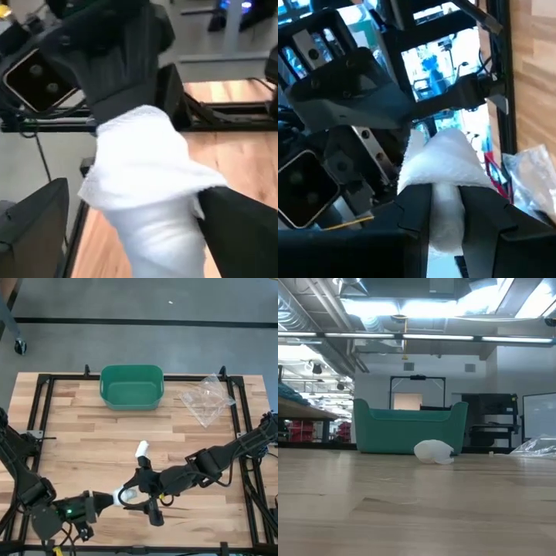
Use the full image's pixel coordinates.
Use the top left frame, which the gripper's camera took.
1. how far to the roll @ 143,173 from gripper tips in each direction
Use m. Digits only. Count left and down and forward as positive.
-0.001, -0.014, -0.012
